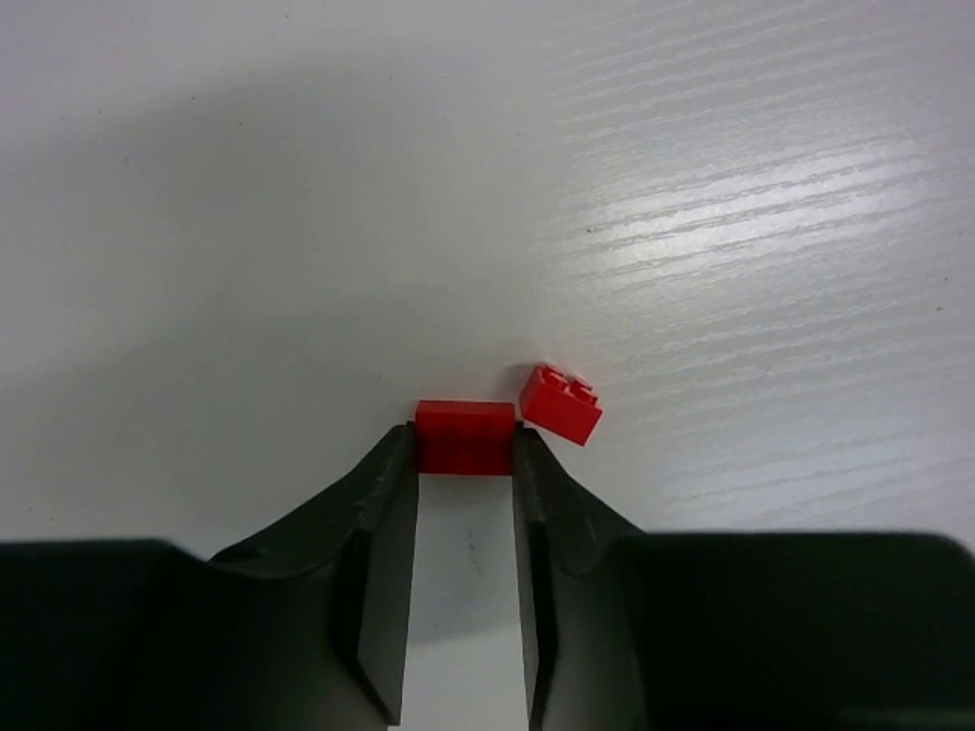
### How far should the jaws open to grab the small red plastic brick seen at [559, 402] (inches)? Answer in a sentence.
Edge to edge, the small red plastic brick seen at [559, 402] spans 0.7in.

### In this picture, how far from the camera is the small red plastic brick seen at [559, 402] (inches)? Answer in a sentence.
The z-distance from the camera to the small red plastic brick seen at [559, 402] is 5.3in.

